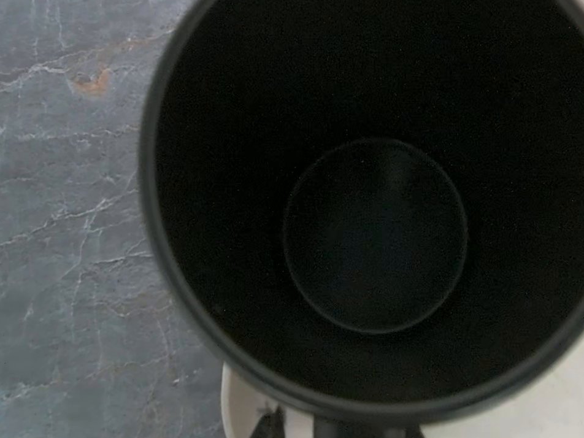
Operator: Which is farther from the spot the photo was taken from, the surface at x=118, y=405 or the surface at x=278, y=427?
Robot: surface at x=118, y=405
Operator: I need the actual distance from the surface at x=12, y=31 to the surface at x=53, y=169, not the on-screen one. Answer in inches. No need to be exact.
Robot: 3
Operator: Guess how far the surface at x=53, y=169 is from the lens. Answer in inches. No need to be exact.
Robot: 7
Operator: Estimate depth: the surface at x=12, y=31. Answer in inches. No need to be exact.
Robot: 8
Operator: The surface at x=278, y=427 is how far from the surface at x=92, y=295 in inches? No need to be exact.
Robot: 4
